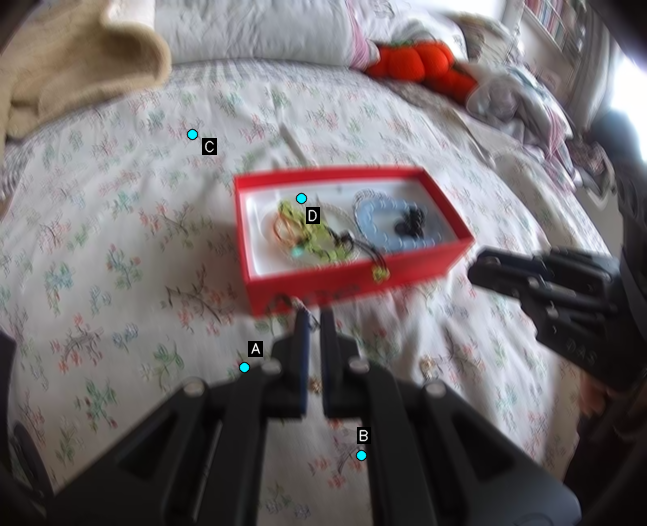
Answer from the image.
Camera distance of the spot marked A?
5.9 inches
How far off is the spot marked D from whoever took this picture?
7.8 inches
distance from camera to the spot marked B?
4.8 inches
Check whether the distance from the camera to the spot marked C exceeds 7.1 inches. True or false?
true
